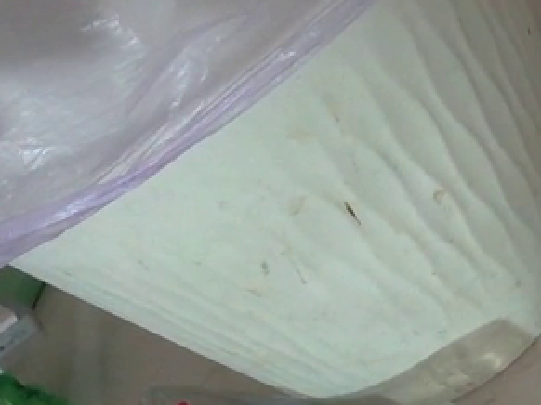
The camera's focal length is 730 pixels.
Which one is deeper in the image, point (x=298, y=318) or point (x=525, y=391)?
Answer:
Depth comparison of point (x=525, y=391) and point (x=298, y=318): the farther is point (x=525, y=391).
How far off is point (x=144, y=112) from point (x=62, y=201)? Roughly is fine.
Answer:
The distance of point (x=62, y=201) from point (x=144, y=112) is about 3 cm.
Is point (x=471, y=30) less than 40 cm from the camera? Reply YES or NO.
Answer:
YES
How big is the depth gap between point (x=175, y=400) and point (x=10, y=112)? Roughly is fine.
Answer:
Point (x=175, y=400) is more remote from the camera than point (x=10, y=112) by 22 cm.
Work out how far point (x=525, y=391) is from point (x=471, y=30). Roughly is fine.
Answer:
A straight line from point (x=525, y=391) to point (x=471, y=30) would be 18 cm long.
